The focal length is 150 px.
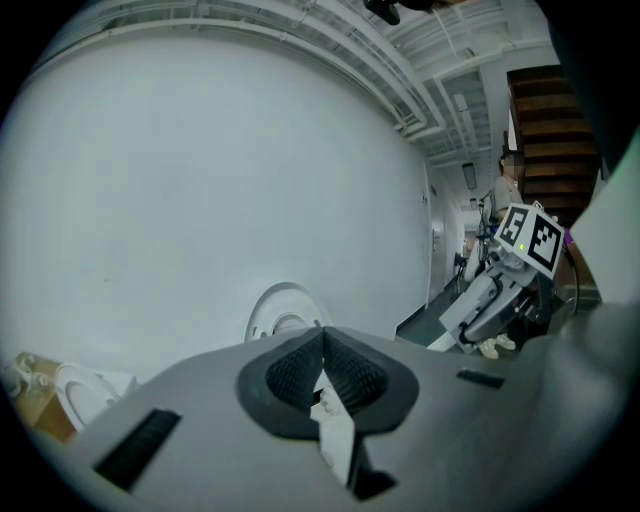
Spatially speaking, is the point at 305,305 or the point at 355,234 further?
the point at 355,234

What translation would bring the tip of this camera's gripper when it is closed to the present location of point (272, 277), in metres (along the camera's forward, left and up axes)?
(0.487, 0.201, -0.039)

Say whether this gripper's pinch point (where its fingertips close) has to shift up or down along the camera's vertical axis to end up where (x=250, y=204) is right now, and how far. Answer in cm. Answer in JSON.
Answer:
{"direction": "up", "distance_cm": 24.8}

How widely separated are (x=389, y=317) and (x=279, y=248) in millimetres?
1061

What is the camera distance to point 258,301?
0.504 metres

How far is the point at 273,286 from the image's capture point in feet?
1.771

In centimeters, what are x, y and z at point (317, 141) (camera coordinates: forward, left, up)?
(68.7, 1.2, 60.2)

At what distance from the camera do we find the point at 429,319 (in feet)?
4.863

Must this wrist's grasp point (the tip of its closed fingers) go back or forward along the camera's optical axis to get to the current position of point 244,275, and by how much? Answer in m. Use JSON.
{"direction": "forward", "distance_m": 0.424}

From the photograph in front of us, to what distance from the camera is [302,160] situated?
2.123 feet

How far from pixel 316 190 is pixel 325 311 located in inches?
22.05

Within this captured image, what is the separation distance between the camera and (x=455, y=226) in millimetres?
2795

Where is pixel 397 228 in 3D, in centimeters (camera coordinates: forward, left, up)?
(114.6, -63.7, 21.8)

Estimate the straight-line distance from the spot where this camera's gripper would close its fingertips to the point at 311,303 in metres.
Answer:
0.522

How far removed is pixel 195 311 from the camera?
1.424 ft

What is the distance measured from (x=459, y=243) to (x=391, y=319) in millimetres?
3861

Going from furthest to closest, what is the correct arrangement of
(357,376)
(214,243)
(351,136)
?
(351,136), (214,243), (357,376)

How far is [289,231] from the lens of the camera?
0.629 meters

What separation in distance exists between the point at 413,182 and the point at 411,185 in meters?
0.089

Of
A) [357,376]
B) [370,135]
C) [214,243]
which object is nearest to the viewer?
[357,376]

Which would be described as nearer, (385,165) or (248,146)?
(248,146)

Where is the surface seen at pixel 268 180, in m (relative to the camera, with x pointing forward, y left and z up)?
(0.566, 0.210, 0.307)

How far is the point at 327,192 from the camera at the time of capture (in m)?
0.734

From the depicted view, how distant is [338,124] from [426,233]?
155.1 centimetres

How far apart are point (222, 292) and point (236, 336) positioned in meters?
0.193

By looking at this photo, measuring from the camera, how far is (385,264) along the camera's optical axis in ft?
3.441

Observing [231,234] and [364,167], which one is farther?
[364,167]
